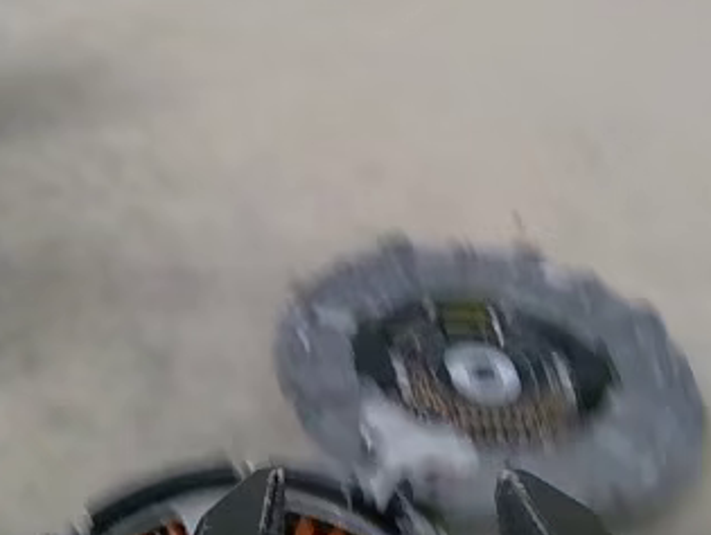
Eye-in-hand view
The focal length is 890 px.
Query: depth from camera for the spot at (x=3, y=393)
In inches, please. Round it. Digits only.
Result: 8
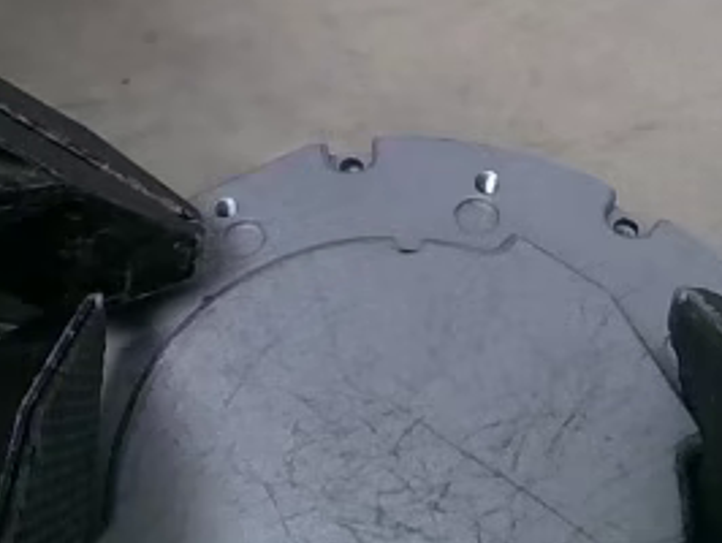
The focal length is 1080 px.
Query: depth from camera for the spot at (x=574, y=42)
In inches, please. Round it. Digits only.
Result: 6
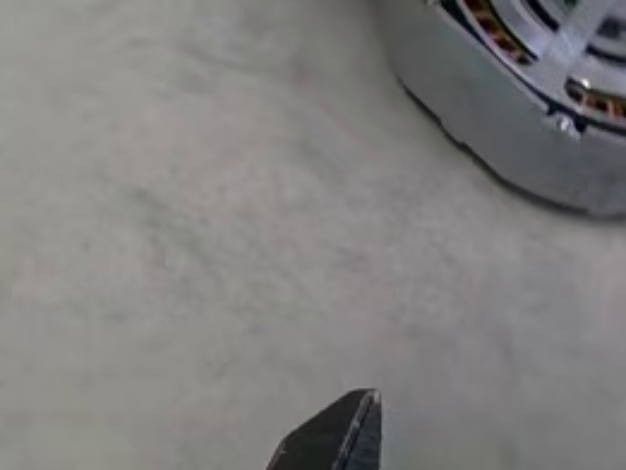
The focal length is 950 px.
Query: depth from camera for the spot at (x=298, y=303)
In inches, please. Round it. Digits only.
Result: 6
